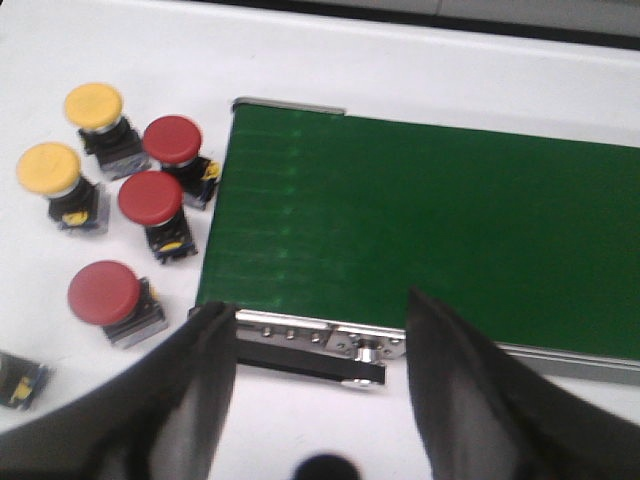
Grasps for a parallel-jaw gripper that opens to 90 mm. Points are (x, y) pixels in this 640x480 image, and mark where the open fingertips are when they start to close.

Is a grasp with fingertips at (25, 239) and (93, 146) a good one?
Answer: No

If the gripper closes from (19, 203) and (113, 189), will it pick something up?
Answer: Yes

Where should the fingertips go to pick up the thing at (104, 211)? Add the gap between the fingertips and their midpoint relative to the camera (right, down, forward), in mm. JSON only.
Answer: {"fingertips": [[28, 217], [106, 164]], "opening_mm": 60, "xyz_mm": [-171, -18, 335]}

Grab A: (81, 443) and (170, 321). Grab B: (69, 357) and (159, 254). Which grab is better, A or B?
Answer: B

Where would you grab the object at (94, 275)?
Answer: [[81, 345], [154, 268]]

